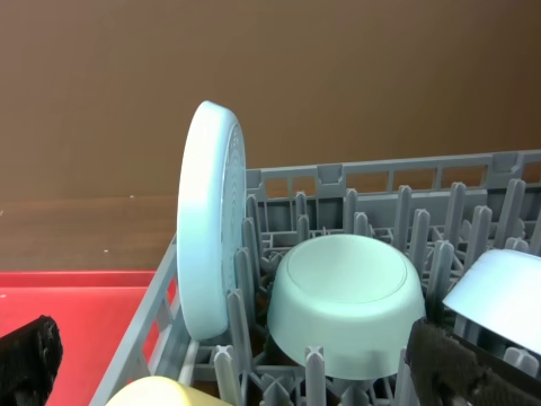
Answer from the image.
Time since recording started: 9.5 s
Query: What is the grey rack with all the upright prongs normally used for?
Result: It is normally used for holding dishes while they dry or are washed.
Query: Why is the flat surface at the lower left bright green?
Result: It isn't green; the flat surface at the lower left is red.
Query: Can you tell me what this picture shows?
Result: A grey dish rack holds a pale blue plate standing on edge, an upside-down pale green bowl or cup and other pale dishes, with a red surface to the left, a brown background and dark gripper fingers at the edges.
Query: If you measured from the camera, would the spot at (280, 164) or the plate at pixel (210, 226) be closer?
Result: The plate at pixel (210, 226).
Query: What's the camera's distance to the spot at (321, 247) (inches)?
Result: 11.3 inches.
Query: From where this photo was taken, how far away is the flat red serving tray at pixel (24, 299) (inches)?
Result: 15.7 inches.
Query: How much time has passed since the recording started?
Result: 9.5 seconds have passed since the recording started.
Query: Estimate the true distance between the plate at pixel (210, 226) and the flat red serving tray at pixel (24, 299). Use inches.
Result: 13.3 inches.
